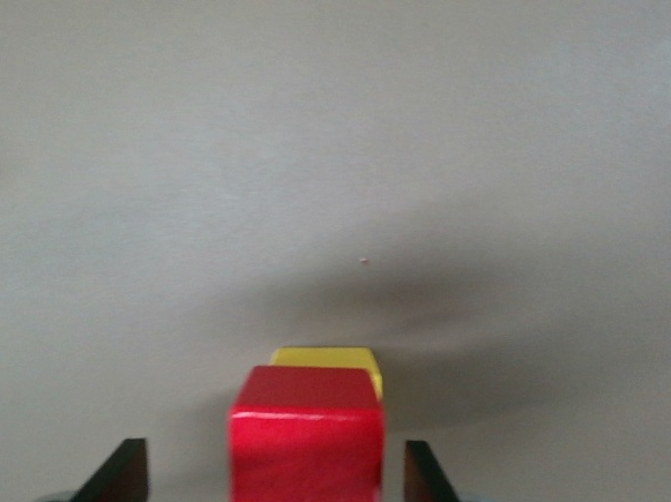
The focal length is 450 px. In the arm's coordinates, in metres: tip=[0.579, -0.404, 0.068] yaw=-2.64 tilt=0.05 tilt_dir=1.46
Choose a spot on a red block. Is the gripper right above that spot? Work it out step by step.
Red block: pixel (305, 424)
Spot straight below the gripper: (276, 451)
Error right in the picture ≈ 0.011 m
Error up in the picture ≈ 0.019 m
Picture right, in the arm's axes = (cos(yaw), sin(yaw)) = (cos(-2.64), sin(-2.64)) = (-0.877, -0.481)
Picture up, in the arm's axes = (-sin(yaw), cos(yaw)) = (0.481, -0.877)
Move = error right · picture right + error up · picture up = 0.011 · (-0.877, -0.481) + 0.019 · (0.481, -0.877) = (-0.001, -0.022) m
Goal = tip + move = (0.579, -0.404) + (-0.001, -0.022) = (0.578, -0.426) m
Distance to move = √((-0.001)² + (-0.022)²) = 0.022 m
Lined up (within 0.02 m)? 0.022 ≥ 0.02, so no
